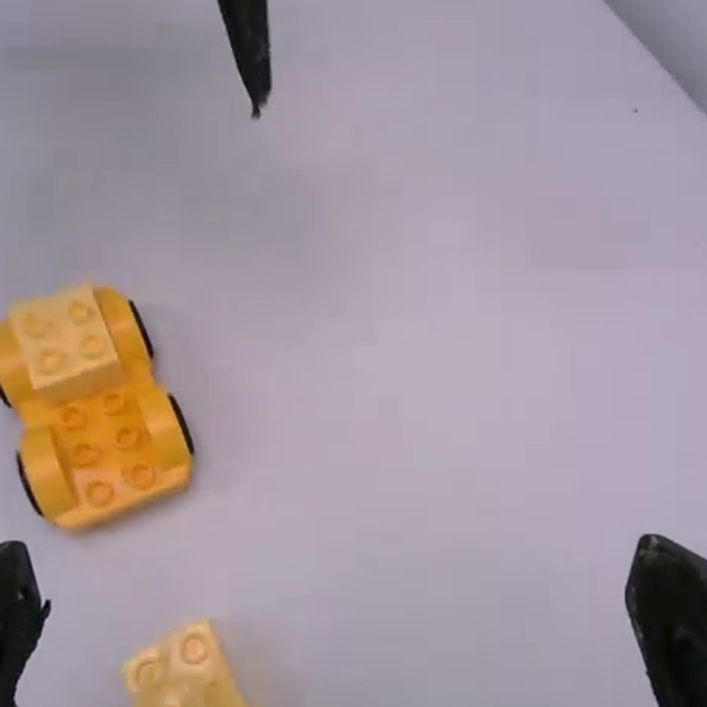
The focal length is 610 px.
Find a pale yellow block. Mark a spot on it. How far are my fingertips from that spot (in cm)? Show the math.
Where the fingertips would meet: at (334, 574), depth ≈ 9.5 cm
Pale yellow block: at (61, 330), depth ≈ 22.6 cm
Forward = object depth - fingertip depth = 22.6 - 9.5 = 13.1 cm
Right of the fingertips ≈ -10.1 cm
Down from the fingertips ≈ -4.3 cm
Distance = √(forward² + right² + down²) = √(13.1² + (-10.1)² + (-4.3)²) = 17.1 cm
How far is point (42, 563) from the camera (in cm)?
22.3
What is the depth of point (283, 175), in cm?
33.0
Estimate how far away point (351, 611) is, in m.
0.231
